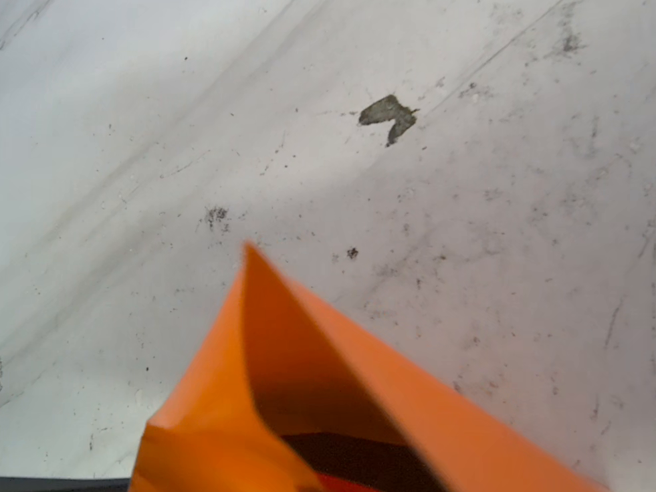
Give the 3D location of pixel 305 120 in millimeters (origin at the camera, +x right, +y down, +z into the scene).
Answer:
(-15, -71, 277)

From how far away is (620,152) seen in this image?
204mm

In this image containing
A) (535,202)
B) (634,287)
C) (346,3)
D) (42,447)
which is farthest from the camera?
(42,447)

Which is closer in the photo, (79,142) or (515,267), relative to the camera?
(515,267)

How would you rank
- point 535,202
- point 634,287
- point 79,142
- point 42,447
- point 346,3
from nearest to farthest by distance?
point 634,287 < point 535,202 < point 346,3 < point 42,447 < point 79,142

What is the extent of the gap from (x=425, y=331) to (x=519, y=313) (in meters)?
0.042

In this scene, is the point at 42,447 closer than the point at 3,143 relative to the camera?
Yes

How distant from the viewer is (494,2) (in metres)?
0.243

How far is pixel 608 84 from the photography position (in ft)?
0.696

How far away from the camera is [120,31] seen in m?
0.374

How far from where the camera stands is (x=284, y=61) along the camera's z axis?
11.52 inches

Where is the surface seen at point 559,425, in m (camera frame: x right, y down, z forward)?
(0.095, 0.070, 0.190)

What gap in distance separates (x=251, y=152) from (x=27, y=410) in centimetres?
25.7

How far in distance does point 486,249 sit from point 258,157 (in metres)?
0.147

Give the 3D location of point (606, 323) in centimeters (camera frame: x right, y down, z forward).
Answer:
(11.4, 3.1, 19.2)

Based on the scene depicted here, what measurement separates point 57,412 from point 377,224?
0.876ft

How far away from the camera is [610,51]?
0.704 ft

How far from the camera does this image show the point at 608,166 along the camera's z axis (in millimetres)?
205

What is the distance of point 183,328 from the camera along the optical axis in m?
0.283

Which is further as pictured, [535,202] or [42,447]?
[42,447]

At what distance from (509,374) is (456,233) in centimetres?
6.5

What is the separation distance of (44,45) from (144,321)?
0.295m

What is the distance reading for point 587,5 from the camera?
0.223 metres
